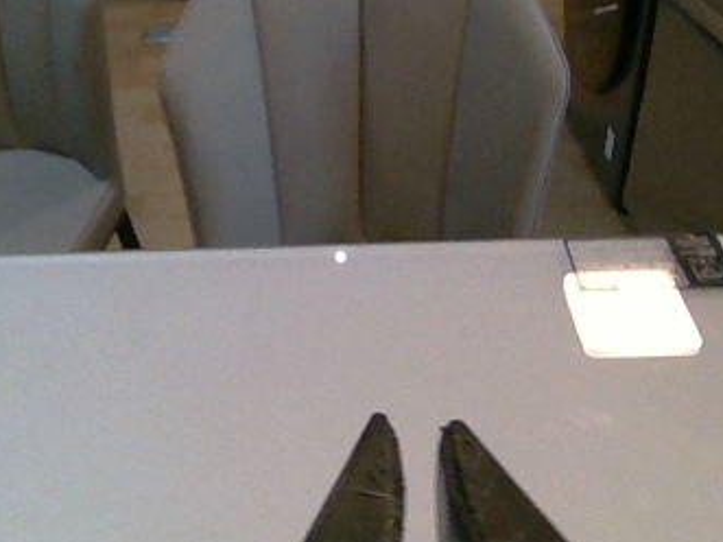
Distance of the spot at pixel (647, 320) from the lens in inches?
Depth: 27.3 inches.

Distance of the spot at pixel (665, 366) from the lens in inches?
Depth: 25.7 inches.

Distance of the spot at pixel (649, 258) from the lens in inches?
Depth: 29.8 inches.

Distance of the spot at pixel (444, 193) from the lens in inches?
Depth: 42.6 inches.

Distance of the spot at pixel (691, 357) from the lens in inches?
Depth: 26.0 inches.

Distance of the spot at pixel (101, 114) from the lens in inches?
Depth: 53.7 inches.

